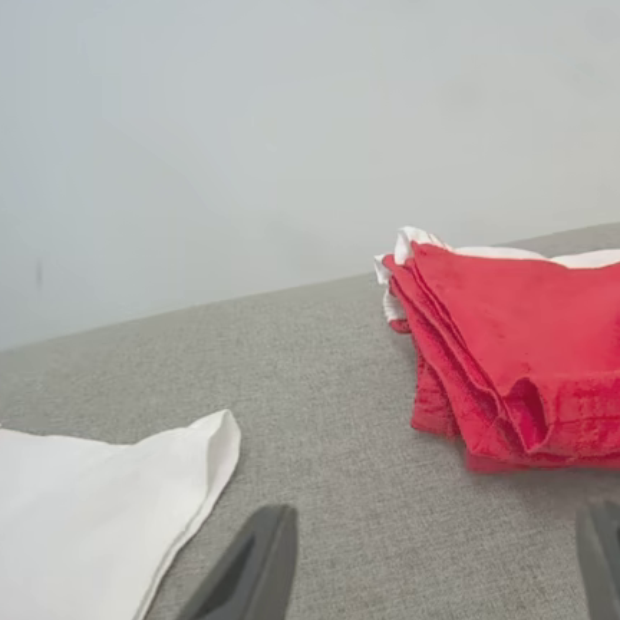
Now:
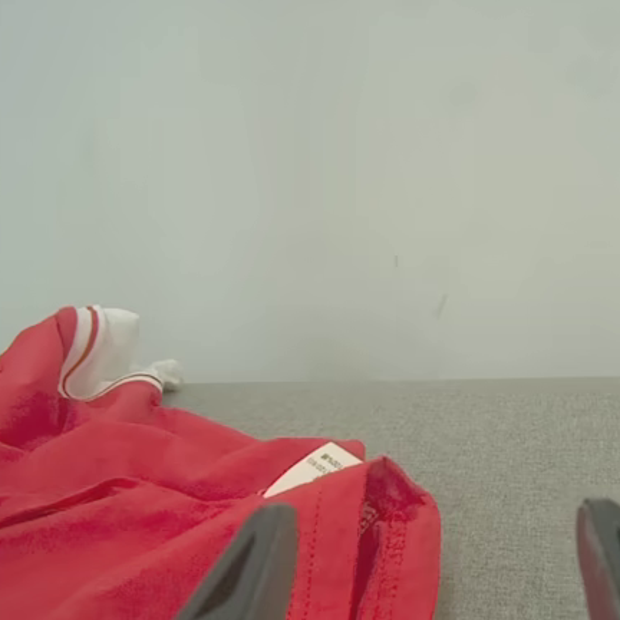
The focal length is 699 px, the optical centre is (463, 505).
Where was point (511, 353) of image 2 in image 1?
[129, 306]
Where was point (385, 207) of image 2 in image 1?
out of view
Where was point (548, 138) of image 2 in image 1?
[88, 79]
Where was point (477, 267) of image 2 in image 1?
[60, 224]
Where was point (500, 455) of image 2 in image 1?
[50, 395]
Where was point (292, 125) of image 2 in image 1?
out of view
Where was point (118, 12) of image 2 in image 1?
out of view
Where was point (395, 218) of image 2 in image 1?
out of view
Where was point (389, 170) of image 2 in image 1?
out of view
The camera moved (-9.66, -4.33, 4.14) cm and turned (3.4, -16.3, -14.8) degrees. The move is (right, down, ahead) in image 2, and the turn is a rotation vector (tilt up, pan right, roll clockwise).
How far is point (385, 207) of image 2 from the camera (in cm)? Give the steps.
Same point in image 1: out of view, so can't triangulate
Depth ~ 52.8 cm
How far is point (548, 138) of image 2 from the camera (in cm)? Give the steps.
Same point in image 1: (88, 79)
Lens distortion: too large to triangulate
Depth ~ 48.8 cm
